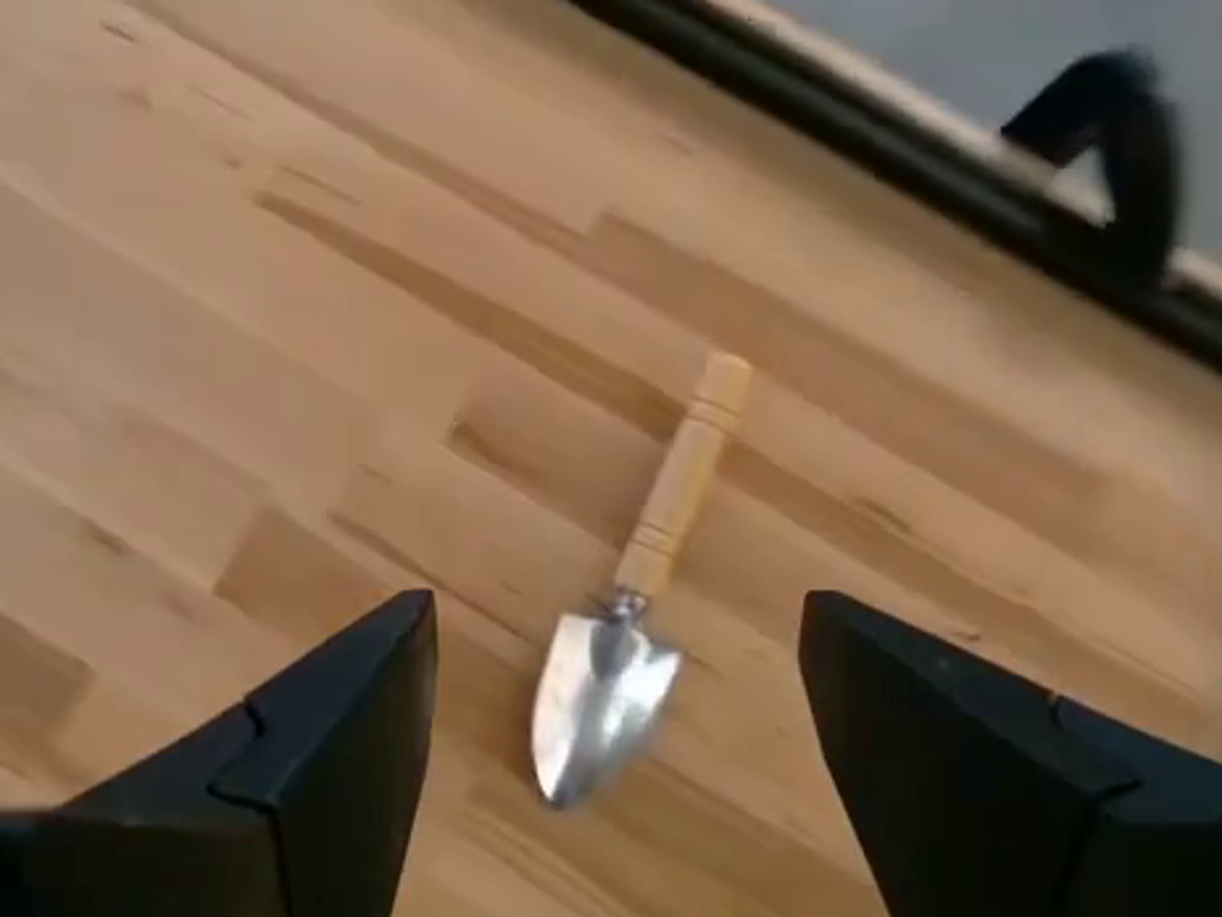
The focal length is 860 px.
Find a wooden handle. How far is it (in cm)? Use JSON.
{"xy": [722, 393], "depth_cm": 32.3}
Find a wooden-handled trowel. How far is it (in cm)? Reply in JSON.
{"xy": [609, 670], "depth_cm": 30.3}
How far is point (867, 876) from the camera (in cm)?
30.7
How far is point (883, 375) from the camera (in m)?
0.329
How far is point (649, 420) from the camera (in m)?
0.322
